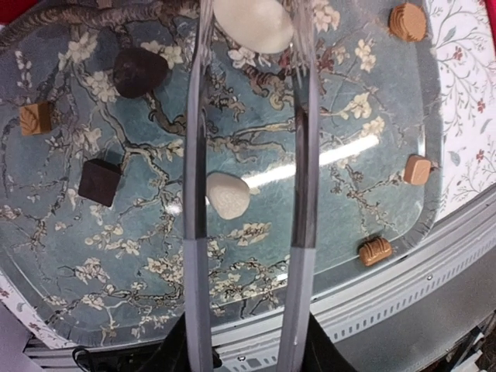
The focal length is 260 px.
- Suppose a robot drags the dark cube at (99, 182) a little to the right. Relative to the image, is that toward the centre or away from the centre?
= toward the centre
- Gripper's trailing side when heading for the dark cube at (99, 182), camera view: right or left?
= right
